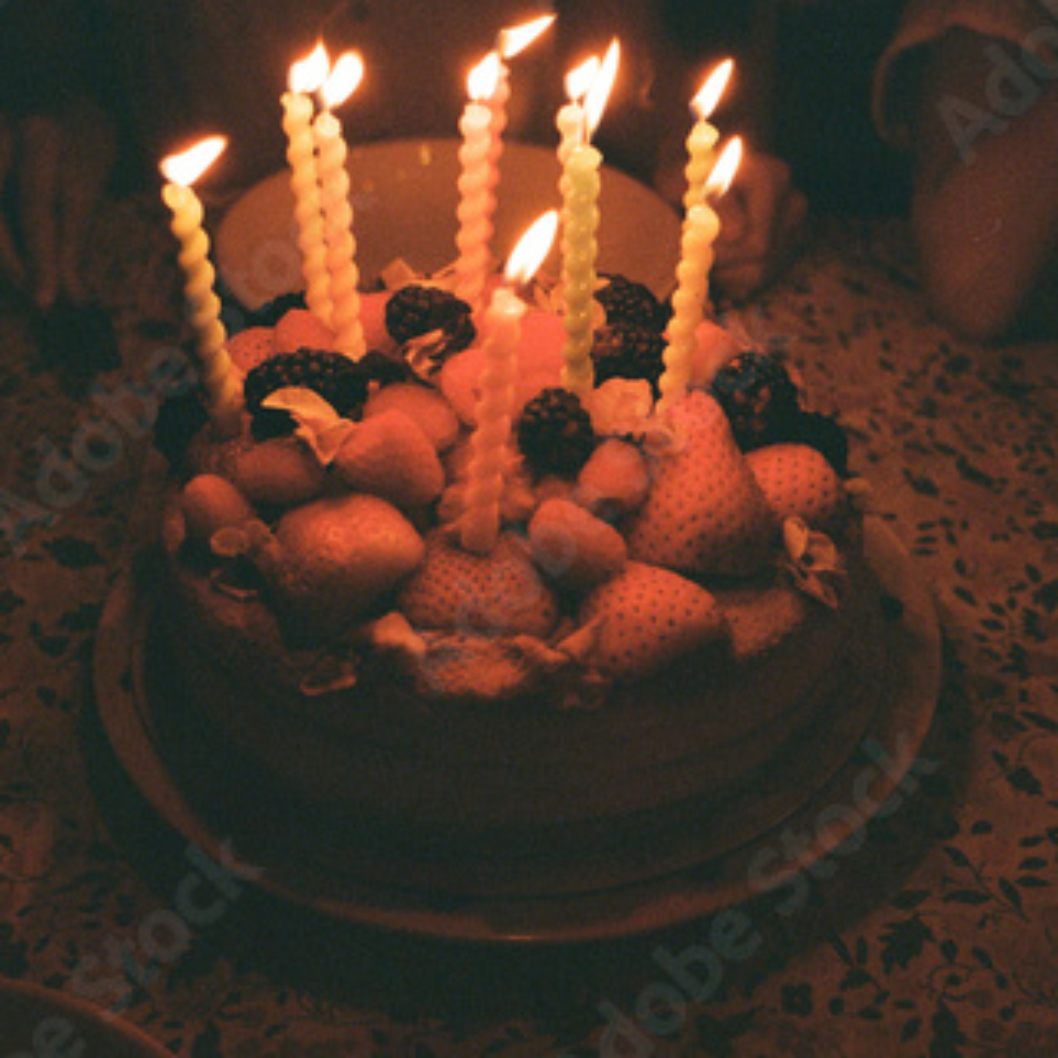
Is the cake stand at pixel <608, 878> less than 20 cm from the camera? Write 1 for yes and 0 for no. 0
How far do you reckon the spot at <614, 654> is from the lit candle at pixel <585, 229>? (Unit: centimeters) 12 cm
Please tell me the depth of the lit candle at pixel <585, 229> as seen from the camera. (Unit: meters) 0.46 m
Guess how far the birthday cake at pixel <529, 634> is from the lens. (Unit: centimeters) 44 cm
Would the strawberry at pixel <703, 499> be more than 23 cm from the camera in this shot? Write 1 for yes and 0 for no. 1
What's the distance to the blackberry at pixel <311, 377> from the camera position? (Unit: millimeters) 478 mm
